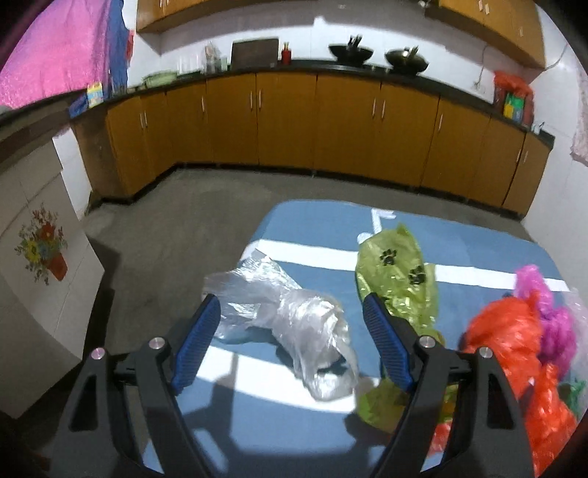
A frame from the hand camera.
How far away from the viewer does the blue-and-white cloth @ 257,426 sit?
10.8 cm
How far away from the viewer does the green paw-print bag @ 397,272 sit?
15.3 cm
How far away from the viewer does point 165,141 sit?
140.5 cm
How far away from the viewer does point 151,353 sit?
6.1 cm
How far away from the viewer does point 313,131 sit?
128.3 cm
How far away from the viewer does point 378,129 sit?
117.7 cm
